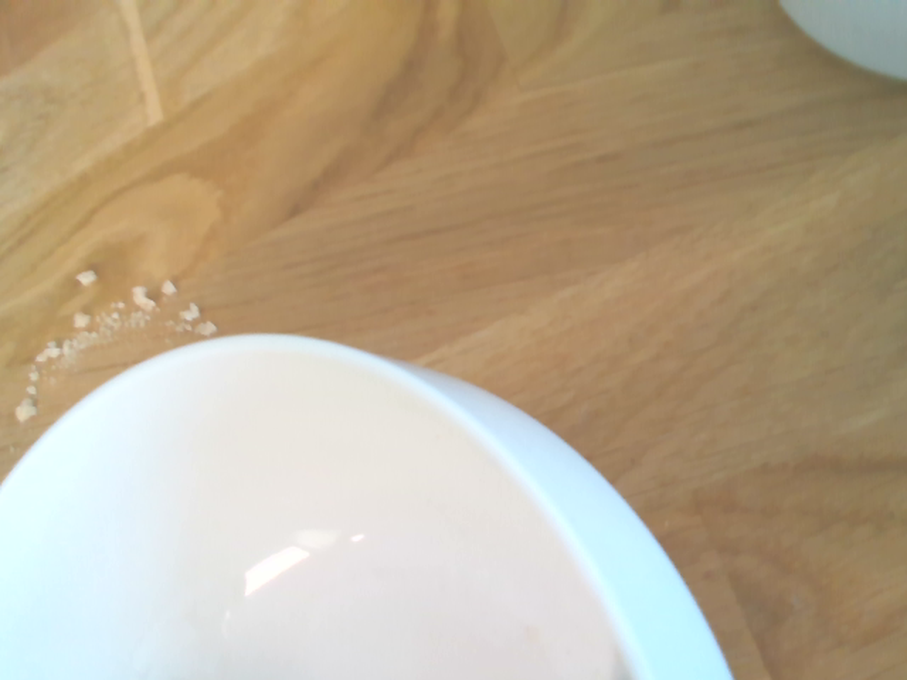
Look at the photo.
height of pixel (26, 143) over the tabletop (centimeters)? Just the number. 0.0
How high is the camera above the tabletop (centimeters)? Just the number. 17.8
